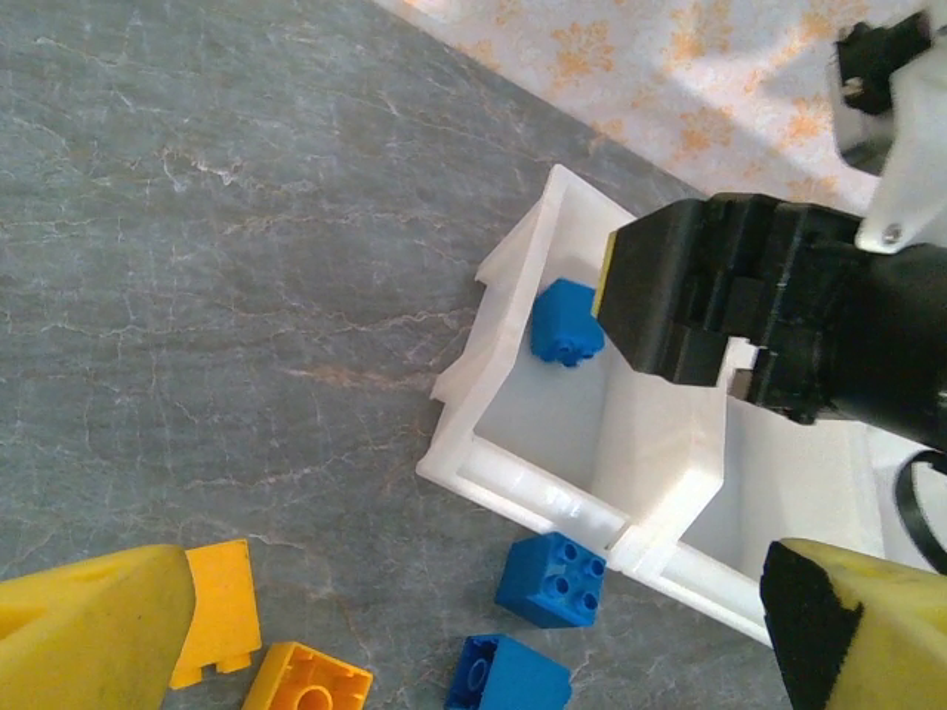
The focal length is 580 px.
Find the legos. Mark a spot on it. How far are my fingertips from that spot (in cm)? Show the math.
Where the fingertips would meet: pixel (473, 571), depth: about 9.4 cm
Legos: pixel (551, 579), depth: about 25.7 cm
Forward = object depth - fingertip depth = 25.7 - 9.4 = 16.3 cm
Right of the fingertips: about 3.6 cm
Down from the fingertips: about 6.4 cm
Distance = sqrt(forward^2 + right^2 + down^2) = sqrt(16.3^2 + 3.6^2 + 6.4^2) = 17.9 cm
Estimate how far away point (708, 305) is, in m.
0.18
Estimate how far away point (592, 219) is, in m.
0.34
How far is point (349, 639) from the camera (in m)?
0.25
